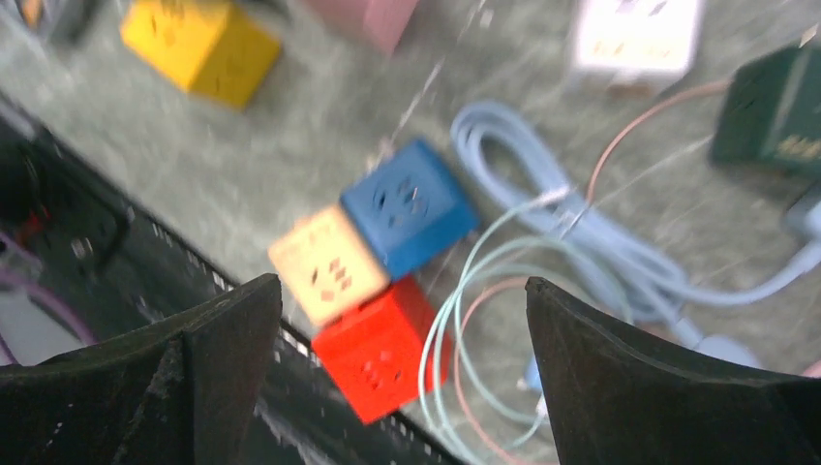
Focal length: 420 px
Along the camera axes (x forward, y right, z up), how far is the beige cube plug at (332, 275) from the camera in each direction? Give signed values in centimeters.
[24.4, -5.0, -2.6]
